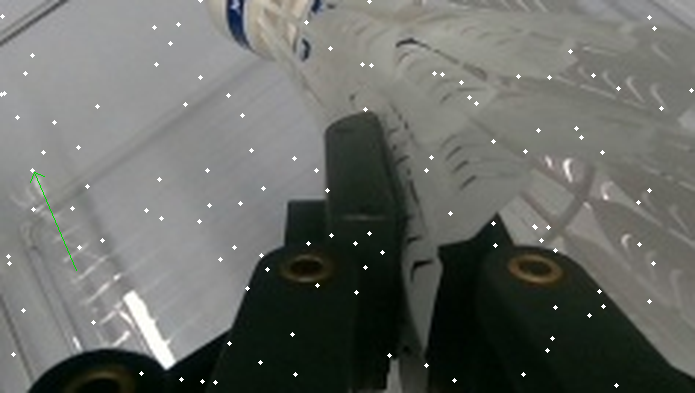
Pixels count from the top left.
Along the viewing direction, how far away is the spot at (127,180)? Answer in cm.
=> 25.5
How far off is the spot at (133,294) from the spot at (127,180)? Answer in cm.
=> 4.8
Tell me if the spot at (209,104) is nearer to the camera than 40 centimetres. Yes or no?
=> yes
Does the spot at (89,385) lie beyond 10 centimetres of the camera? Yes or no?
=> no
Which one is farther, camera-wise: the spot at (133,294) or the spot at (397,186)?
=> spot at (133,294)
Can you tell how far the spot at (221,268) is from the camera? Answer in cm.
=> 23.2
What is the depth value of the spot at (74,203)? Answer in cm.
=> 25.5
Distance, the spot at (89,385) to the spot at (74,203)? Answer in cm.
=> 21.6
